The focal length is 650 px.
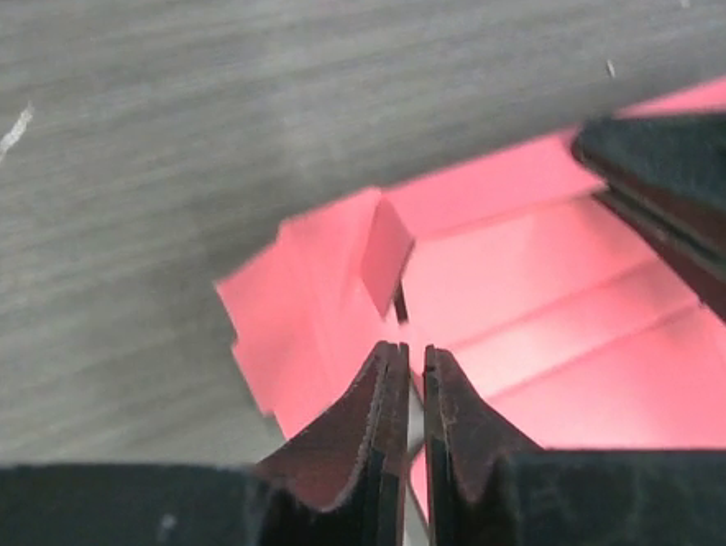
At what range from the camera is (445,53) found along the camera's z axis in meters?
0.236

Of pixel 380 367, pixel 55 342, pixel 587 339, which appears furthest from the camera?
pixel 587 339

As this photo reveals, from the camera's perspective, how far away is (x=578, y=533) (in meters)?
0.031

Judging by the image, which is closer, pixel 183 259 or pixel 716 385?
pixel 183 259

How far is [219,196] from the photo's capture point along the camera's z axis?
0.727ft

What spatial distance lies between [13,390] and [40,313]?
0.082ft

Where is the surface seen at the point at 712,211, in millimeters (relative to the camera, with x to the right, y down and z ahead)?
(87, -16, 153)

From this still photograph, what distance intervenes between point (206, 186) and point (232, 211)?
0.012 meters

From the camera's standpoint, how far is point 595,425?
0.784ft

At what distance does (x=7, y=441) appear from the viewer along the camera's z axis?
0.687 ft

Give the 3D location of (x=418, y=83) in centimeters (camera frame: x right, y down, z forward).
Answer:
(2.0, -6.9, 23.4)

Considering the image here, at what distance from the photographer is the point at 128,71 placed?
218mm

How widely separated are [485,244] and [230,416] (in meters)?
0.105

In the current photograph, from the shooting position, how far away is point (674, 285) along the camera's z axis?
24.4 cm

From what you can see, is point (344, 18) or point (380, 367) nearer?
point (380, 367)

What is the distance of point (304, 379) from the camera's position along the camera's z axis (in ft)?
0.693

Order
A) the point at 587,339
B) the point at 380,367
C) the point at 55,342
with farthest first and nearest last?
1. the point at 587,339
2. the point at 55,342
3. the point at 380,367

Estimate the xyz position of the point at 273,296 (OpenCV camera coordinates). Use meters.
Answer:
(-0.028, 0.008, 0.209)

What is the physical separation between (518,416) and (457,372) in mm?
126

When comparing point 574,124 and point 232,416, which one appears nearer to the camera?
point 232,416

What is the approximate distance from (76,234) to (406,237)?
0.366 ft

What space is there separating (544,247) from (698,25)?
120mm

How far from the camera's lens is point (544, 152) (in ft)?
0.595
